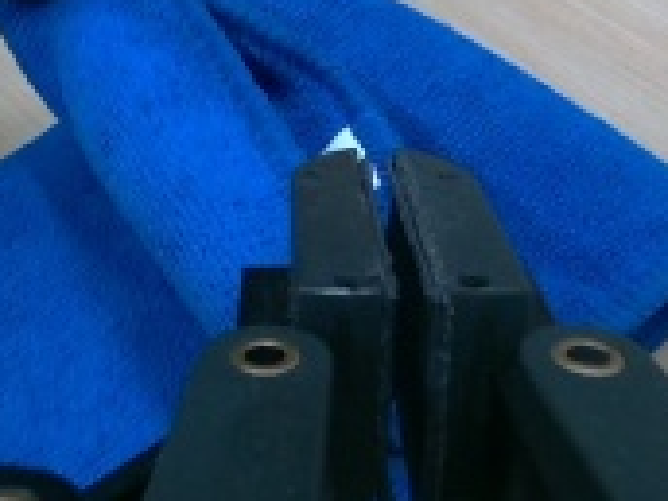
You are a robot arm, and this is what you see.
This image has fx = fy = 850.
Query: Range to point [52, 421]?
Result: 18.2 cm.
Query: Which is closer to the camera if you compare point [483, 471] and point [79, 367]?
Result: Point [483, 471].
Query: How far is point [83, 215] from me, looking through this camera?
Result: 21.0 cm.
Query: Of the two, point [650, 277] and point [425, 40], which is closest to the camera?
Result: Point [650, 277].
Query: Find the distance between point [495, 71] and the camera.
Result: 20.0 cm.
